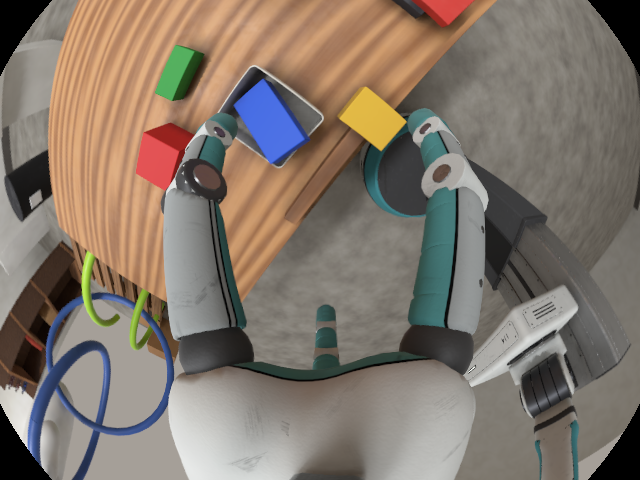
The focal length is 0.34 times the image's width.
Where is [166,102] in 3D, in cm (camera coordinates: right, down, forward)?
(-30.9, -27.7, 29.6)

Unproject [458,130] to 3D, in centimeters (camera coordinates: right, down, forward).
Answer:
(87.8, -69.4, 105.6)

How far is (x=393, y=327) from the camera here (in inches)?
95.77

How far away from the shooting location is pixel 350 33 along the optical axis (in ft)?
0.80

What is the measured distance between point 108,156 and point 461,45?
1708 millimetres

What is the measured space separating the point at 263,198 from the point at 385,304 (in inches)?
78.57

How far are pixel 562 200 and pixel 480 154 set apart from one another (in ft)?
5.17

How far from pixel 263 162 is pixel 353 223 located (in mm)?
1158

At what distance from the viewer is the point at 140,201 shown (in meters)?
0.43

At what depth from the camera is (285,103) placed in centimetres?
29.9

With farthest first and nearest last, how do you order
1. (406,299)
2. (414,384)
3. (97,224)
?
1. (406,299)
2. (97,224)
3. (414,384)

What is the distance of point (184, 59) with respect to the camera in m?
0.22

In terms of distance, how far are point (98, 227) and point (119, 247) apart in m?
0.12

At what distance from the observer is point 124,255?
0.55 meters

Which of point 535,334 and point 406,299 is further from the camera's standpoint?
point 406,299

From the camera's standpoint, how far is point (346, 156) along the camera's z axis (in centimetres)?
36.3

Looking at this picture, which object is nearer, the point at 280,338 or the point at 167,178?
the point at 167,178

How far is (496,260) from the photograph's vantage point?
21.53 inches

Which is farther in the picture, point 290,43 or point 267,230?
point 267,230

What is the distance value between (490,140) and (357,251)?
4.348 feet

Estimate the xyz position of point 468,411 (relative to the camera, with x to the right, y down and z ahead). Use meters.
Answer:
(0.027, 0.032, 0.024)

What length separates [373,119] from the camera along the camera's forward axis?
30.1 centimetres

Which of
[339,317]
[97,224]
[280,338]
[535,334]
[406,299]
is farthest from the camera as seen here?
[280,338]
